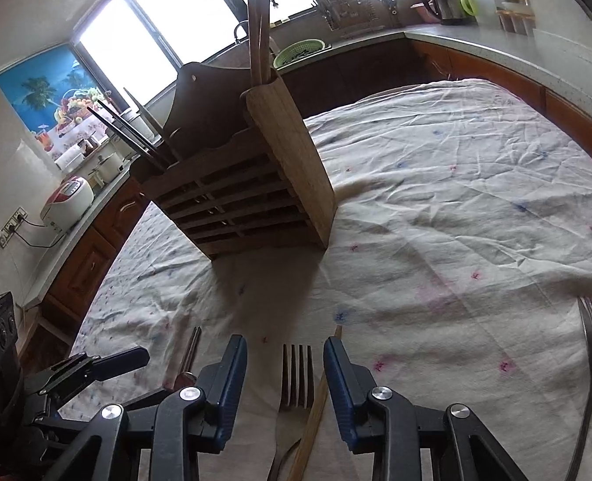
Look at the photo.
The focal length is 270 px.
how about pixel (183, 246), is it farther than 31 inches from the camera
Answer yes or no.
No.
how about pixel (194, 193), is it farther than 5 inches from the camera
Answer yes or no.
Yes.
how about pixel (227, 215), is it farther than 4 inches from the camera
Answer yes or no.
Yes.
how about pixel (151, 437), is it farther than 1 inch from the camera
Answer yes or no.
Yes.
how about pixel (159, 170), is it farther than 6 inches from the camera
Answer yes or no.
Yes.
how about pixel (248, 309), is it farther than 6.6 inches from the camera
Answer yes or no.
Yes.
